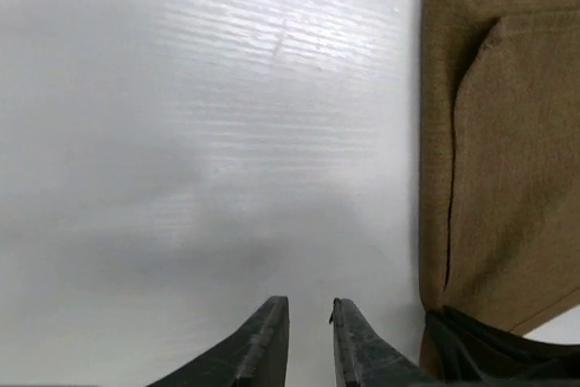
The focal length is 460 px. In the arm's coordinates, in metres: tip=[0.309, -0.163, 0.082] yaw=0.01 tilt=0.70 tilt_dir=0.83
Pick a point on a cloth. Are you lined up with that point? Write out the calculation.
Cloth: at (549, 84)
Going straight down, the gripper lands at: (233, 235)
Error right in the picture: about 0.198 m
Error up in the picture: about 0.058 m
Picture right, in the arm's axes = (cos(yaw), sin(yaw)) = (cos(0.01), sin(0.01)) = (1.000, 0.010)
Picture up, in the arm's axes = (-sin(yaw), cos(yaw)) = (-0.010, 1.000)
Move = error right * picture right + error up * picture up = 0.198 * (1.000, 0.010) + 0.058 * (-0.010, 1.000) = (0.197, 0.060) m
New position = tip + move = (0.309, -0.163) + (0.197, 0.060) = (0.506, -0.103) m
Length of the move = sqrt(0.197^2 + 0.060^2) = 0.206 m
Lined up (within 0.02 m)? 0.206 >= 0.02, so no
